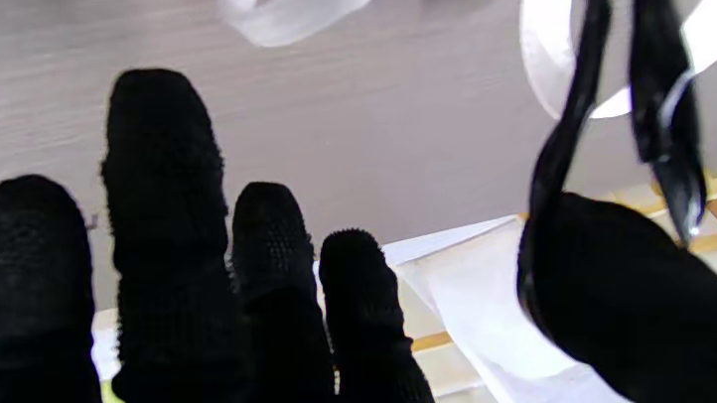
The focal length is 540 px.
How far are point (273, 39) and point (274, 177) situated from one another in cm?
9.5

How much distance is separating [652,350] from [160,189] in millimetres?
64

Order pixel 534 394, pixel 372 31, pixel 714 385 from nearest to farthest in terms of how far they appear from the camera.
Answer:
pixel 714 385 → pixel 372 31 → pixel 534 394

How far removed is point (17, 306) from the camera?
75 mm

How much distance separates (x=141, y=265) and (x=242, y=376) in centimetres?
2.1

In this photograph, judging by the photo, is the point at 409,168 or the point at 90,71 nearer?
the point at 90,71

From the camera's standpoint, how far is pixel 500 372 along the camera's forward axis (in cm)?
47.9

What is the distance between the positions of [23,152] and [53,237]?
0.151 m

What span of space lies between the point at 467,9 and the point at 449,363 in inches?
13.30

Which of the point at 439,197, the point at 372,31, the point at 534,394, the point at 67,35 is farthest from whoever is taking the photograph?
the point at 534,394

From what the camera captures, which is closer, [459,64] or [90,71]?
[90,71]

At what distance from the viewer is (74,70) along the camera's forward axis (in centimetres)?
17.5

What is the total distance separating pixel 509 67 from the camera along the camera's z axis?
0.262m

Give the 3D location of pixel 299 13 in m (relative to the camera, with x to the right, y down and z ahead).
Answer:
(-0.021, -0.065, 0.189)

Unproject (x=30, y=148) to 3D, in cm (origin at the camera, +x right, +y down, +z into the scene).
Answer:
(-12.9, -2.1, 19.8)

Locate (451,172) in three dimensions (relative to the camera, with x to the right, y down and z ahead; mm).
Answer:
(53, -17, 338)

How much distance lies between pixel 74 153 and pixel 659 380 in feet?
0.690

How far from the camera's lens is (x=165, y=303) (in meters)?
0.069

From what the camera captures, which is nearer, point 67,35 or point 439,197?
point 67,35

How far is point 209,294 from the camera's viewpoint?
0.234ft

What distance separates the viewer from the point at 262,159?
0.259m

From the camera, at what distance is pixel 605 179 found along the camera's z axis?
1.357ft

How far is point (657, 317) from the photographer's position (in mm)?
70
